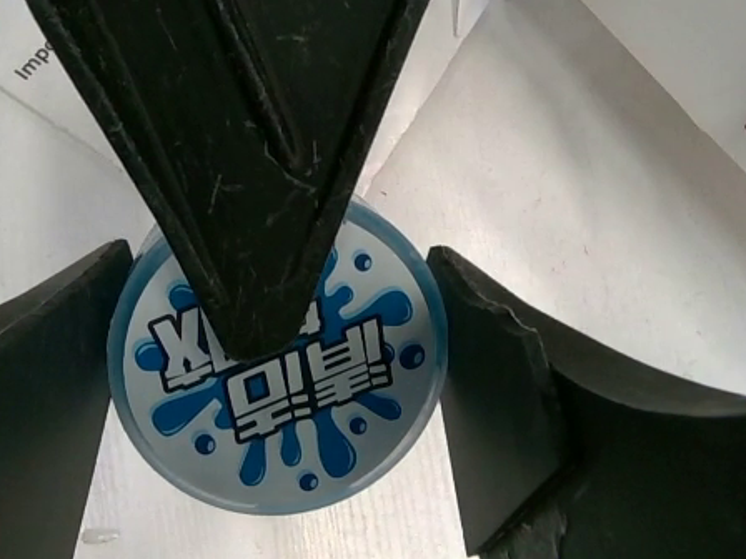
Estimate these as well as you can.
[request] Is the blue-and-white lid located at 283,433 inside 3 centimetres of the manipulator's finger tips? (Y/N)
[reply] N
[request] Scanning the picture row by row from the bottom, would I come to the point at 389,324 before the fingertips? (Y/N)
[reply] Y
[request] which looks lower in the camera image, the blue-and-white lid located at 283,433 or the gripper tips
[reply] the blue-and-white lid located at 283,433
